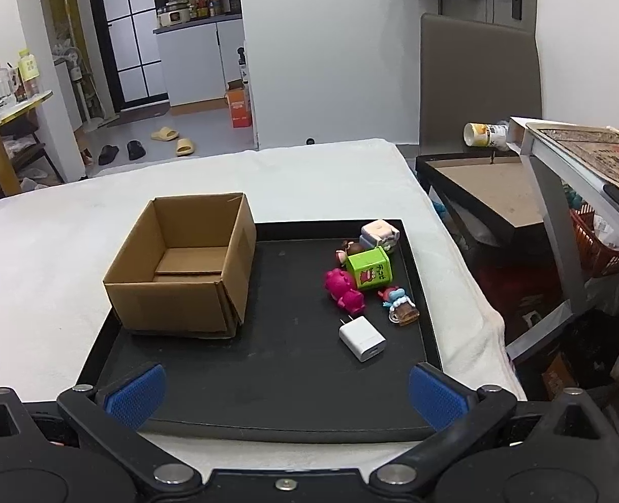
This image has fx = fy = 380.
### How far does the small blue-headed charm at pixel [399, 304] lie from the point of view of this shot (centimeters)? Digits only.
47.3

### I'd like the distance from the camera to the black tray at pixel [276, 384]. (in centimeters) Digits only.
41.0

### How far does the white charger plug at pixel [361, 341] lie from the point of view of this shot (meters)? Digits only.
0.429

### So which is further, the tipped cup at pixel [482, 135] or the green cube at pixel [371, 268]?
tipped cup

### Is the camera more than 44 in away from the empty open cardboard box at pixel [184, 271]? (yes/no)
no

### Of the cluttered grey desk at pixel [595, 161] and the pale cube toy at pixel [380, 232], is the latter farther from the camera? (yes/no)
yes

